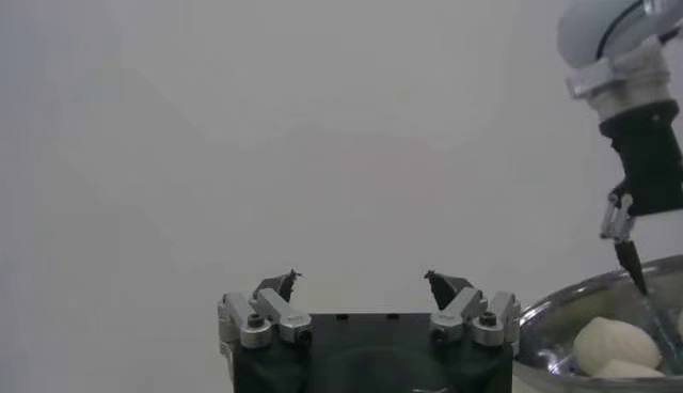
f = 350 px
How far from the camera would you say the spot at x=651, y=28 is?
A: 18.3 centimeters
B: 34.0 centimeters
=> B
I'd like the distance from the camera to the spot at x=74, y=195.
A: 8.0 centimeters
B: 64.9 centimeters
C: 32.3 centimeters
D: 16.0 centimeters
=> B
How far back from the spot at x=597, y=309 is the spot at x=380, y=173 along the optical axis?
A: 26.3 centimeters
B: 43.8 centimeters
=> A
The spot at x=18, y=119 is how far from the spot at x=597, y=309?
A: 99.1 centimeters
B: 234.2 centimeters
C: 152.4 centimeters
=> A
how far apart the spot at x=74, y=195 and the spot at x=298, y=168
A: 41.8 centimeters
B: 24.8 centimeters
=> A
How much distance lies between the spot at x=651, y=28 and the spot at x=413, y=142, point to point?
A: 154.1 centimeters
B: 297.5 centimeters
C: 79.9 centimeters
D: 41.4 centimeters
=> D
How far away does the spot at x=413, y=142 sit from the point where this was shot?
A: 41.1 centimeters
B: 72.1 centimeters
=> B
Give me the range from the camera to the spot at x=298, y=168.
A: 21.1 centimeters
B: 69.2 centimeters
C: 125.3 centimeters
D: 38.2 centimeters
=> B
